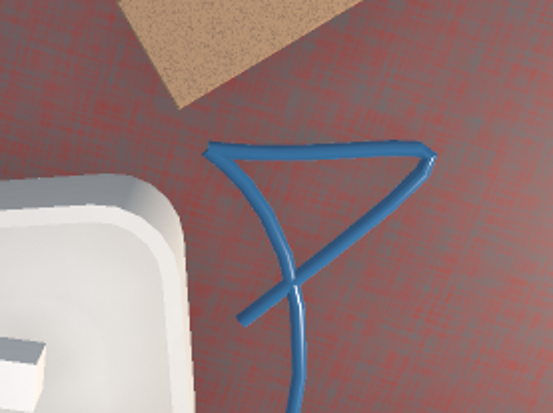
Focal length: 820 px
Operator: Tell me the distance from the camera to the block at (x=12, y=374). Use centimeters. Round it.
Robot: approx. 33 centimeters
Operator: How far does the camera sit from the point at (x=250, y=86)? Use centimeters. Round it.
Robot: approx. 33 centimeters
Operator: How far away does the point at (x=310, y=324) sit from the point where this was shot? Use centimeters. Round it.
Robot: approx. 36 centimeters
